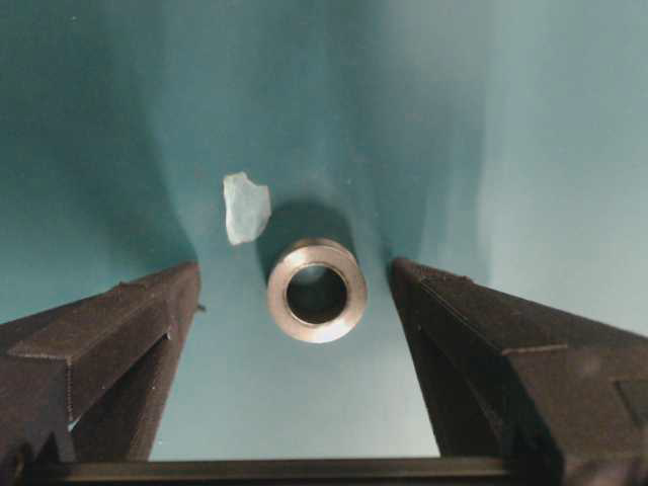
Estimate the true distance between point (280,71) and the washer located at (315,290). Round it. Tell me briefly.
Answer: Around 0.05 metres.
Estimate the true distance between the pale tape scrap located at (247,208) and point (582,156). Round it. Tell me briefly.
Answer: Around 0.08 metres.
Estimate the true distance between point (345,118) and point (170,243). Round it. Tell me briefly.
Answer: Around 0.05 metres.
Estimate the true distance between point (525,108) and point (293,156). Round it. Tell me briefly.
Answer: Around 0.05 metres.
